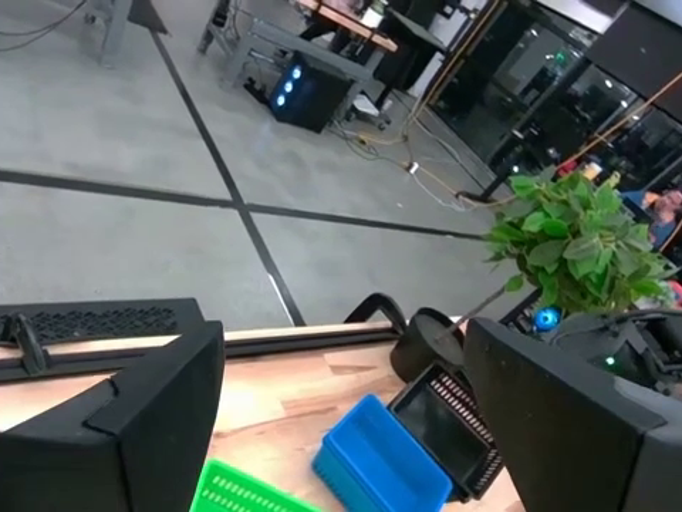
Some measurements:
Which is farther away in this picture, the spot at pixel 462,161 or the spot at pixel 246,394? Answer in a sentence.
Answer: It's the spot at pixel 462,161.
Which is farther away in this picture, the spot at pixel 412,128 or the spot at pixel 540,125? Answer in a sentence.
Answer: It's the spot at pixel 412,128.
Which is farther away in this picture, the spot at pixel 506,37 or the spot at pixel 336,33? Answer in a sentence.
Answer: It's the spot at pixel 506,37.
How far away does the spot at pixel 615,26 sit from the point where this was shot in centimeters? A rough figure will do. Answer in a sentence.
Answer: I'd say 412 cm.
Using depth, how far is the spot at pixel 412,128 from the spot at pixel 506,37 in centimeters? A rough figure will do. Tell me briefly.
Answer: roughly 128 cm
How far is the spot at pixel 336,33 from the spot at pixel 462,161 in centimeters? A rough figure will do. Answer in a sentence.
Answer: It comes to 261 cm.
